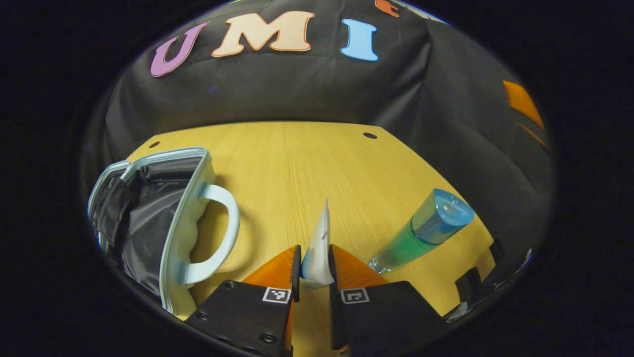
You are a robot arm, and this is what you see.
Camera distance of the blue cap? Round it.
9 cm.
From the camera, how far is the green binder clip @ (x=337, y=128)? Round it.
This image doesn't seem to have a green binder clip in it.
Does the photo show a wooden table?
Yes.
